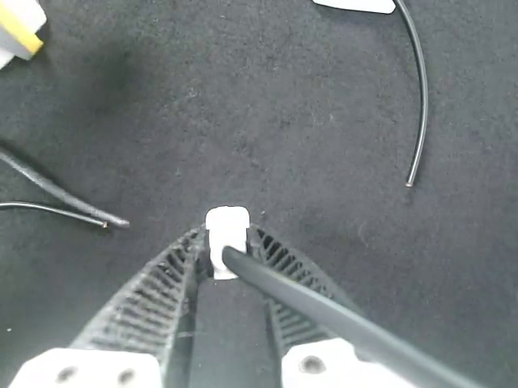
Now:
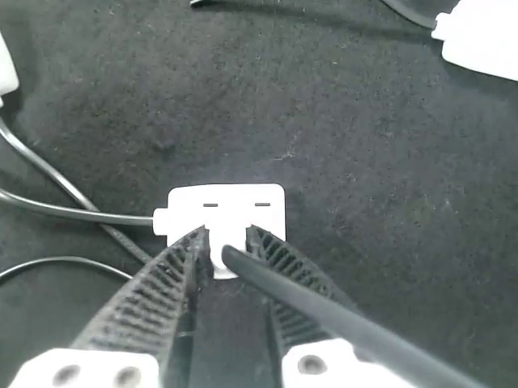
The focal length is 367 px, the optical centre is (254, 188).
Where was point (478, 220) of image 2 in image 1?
[358, 127]
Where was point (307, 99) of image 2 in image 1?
[203, 49]
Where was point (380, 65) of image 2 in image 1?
[261, 14]
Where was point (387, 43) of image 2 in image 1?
out of view
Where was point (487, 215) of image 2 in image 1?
[365, 122]
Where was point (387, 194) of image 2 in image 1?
[280, 117]
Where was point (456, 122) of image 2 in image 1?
[330, 51]
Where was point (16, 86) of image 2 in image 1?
out of view
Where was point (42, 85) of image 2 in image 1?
out of view
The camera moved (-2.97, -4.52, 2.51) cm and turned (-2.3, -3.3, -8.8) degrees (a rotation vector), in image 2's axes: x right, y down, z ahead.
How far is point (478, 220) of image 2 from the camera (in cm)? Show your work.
Same point in image 1: (358, 127)
Lens distortion: small
Without the rotation = (358, 127) rotated by (2.3, 3.3, 8.8) degrees = (391, 129)
Parallax in y = 129 - 220 = -91 px
Pixels from centre = 129 - 188 = -59 px
Depth = (focal length * move down - pixels from centre * move ahead) / parallax = (367 * (-4.52) - (-59) * 2.51) / (-91) = (-1658.84 - (-148.09)) / (-91) = -1510.75 / (-91) = 16.6 cm
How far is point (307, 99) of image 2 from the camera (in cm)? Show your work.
Same point in image 1: (203, 49)
Lens distortion: small
Without the rotation = (203, 49) rotated by (2.3, 3.3, 8.8) degrees = (247, 28)
Parallax in y = 28 - 99 = -71 px
Pixels from centre = 28 - 188 = -160 px
Depth = (focal length * move down - pixels from centre * move ahead) / parallax = (367 * (-4.52) - (-160) * 2.51) / (-71) = (-1658.84 - (-401.6)) / (-71) = -1257.24 / (-71) = 17.7 cm
